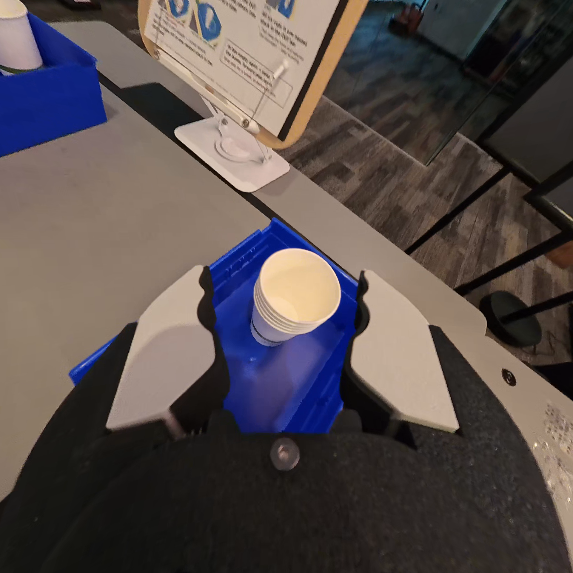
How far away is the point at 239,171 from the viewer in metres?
0.52

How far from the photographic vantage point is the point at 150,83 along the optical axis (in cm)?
57.6

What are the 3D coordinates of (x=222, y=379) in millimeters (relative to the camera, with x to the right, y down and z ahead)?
(-19, 29, 73)

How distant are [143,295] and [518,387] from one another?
73.4 centimetres

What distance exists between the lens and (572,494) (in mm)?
419

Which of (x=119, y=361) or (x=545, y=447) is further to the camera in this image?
(x=545, y=447)

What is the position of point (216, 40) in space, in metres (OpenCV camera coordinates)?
(-0.103, -0.363, 0.354)

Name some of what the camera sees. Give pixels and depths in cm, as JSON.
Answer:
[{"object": "white stand", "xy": [206, 142], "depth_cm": 52.9}, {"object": "grey table", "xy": [108, 232], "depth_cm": 37.5}, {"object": "cup", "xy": [15, 40], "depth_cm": 39.4}]

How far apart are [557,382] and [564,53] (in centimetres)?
81.3

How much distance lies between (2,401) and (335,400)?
13.99 inches

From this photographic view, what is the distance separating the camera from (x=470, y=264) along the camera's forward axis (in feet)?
5.89

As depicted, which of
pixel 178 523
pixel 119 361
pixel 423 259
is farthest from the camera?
pixel 423 259

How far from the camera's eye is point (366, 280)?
11.4cm

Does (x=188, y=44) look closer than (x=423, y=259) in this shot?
Yes

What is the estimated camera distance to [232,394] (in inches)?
12.42

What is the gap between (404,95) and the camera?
3.17m

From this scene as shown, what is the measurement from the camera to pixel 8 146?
37.9cm

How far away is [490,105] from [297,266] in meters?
5.75
